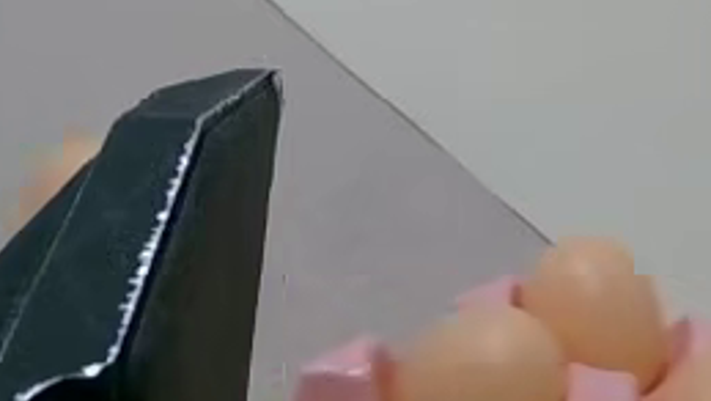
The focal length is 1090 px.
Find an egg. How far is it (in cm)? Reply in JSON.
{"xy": [583, 289], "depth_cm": 27.5}
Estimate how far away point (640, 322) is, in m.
0.276
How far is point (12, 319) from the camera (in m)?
0.062
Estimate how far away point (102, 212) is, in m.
0.068
